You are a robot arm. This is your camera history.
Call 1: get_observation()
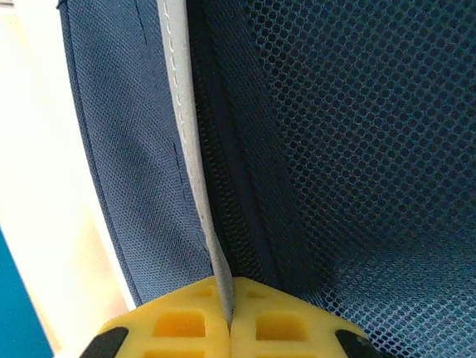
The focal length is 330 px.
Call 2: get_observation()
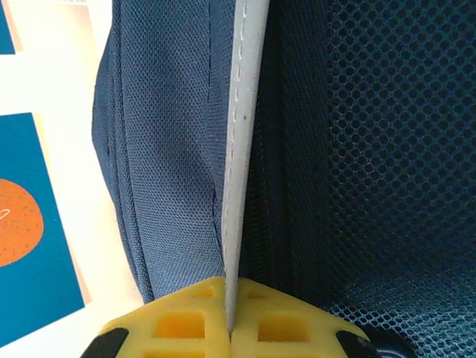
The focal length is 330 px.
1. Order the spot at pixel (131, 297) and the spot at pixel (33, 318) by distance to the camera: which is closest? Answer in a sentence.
It's the spot at pixel (33, 318).
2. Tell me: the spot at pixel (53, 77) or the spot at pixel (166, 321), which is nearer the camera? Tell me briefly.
Closer: the spot at pixel (166, 321)
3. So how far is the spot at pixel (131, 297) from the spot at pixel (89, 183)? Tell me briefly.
About 10.9 in.
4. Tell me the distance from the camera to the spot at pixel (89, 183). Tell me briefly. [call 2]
About 26.8 in from the camera.
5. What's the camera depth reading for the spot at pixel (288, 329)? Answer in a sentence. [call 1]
Its depth is about 2.8 in.
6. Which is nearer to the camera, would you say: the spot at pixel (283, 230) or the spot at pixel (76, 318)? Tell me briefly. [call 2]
Should be the spot at pixel (283, 230).
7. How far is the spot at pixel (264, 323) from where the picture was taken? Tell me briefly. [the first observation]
Looks like 2.8 in.
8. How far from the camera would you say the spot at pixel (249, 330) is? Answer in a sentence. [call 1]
It's roughly 2.5 in from the lens.
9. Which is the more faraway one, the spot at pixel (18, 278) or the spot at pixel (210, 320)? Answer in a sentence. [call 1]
The spot at pixel (18, 278) is the farther one.
